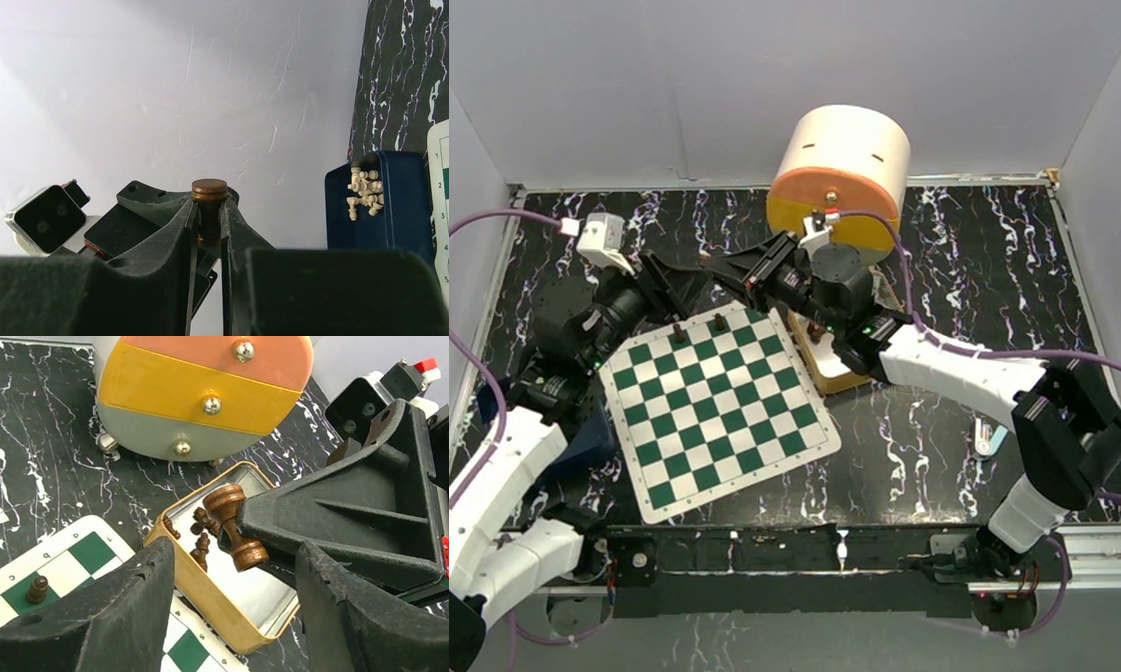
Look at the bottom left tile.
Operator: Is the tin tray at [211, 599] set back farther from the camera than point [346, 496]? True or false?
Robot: True.
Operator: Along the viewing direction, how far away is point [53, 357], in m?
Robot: Around 0.554 m.
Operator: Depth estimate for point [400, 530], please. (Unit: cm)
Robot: Around 16.7 cm.
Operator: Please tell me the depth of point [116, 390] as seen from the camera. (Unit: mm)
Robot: Around 407 mm.
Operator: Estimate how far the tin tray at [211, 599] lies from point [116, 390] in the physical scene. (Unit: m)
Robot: Around 0.238 m.
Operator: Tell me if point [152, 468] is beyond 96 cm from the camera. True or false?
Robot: False.
